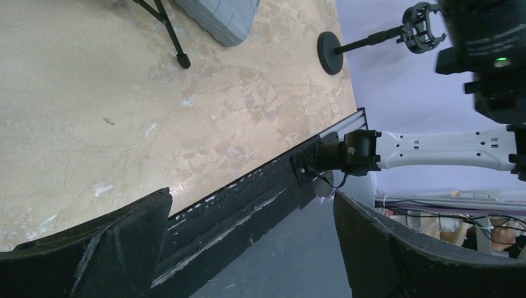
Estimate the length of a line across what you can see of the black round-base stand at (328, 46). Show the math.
Actual span ≈ 10.7 cm
Endpoints: (325, 31), (335, 74)
Span in pixels = √((335 − 325)² + (74 − 31)²) = 44 px
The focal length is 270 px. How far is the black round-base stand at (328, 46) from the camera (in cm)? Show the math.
Distance from the camera = focal length × actual span ÷ span in pixels = 270 × 10.7 ÷ 44 = 65.7 cm
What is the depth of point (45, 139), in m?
0.27
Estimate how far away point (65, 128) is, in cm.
27.7
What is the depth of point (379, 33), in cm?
60.0
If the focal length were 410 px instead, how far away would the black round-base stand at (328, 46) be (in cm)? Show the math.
Distance from the camera = focal length × actual span ÷ span in pixels = 410 × 10.7 ÷ 44 = 99.7 cm
